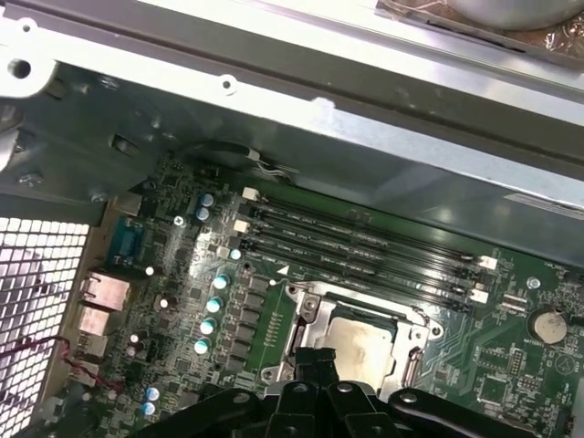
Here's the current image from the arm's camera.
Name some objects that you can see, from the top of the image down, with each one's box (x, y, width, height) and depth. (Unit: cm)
- green computer motherboard: [95, 157, 489, 281]; 23.1 cm
- round silver metal object: [527, 276, 14, 13]; 22.7 cm
- round silver metal object: [532, 310, 36, 35]; 22.2 cm

